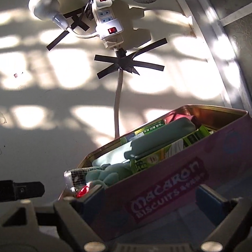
The camera is separated from the surface at 1,98 by 55.1 cm.
The camera is separated from the white power strip at 107,22 by 49.1 cm.
The camera is separated from the teal plush toy at 111,174 by 28.4 cm.
